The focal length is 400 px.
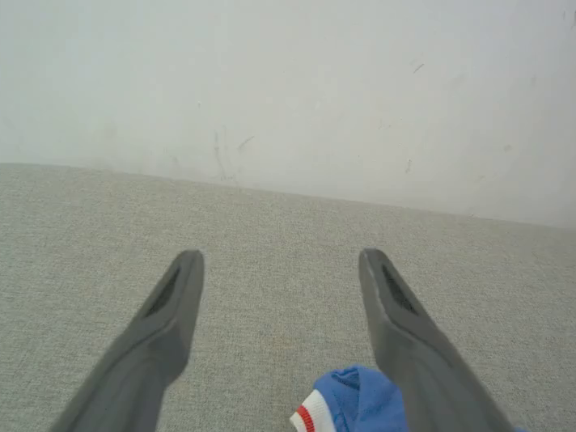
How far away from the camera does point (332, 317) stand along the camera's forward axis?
26.4 centimetres

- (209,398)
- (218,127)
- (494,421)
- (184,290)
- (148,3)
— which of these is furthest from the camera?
(218,127)

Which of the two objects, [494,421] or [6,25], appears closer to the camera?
[494,421]

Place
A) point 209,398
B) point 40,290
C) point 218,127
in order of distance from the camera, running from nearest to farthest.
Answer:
point 209,398, point 40,290, point 218,127

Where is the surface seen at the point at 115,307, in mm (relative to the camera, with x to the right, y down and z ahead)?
(-110, 58, 254)

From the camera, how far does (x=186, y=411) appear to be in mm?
199

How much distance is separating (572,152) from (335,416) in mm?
542

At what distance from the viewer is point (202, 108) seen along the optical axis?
0.53 metres

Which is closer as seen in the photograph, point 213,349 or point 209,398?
point 209,398

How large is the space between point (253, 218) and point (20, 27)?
1.264 feet

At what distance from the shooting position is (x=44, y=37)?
1.602 feet

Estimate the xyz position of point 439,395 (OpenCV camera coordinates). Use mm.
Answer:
(25, 30, 64)

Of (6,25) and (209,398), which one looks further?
(6,25)

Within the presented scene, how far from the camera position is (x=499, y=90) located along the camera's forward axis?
1.629ft

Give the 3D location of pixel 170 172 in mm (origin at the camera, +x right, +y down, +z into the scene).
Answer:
(-170, -63, 582)

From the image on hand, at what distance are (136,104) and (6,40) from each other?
16.7 centimetres

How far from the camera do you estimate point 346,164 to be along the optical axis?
0.56 metres

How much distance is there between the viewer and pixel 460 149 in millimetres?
541

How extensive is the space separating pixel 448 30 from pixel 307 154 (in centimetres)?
22.7

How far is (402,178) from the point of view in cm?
56.9

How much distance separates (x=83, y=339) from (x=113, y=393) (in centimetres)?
19.4

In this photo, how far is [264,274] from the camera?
11.69 inches

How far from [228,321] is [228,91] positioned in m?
0.35
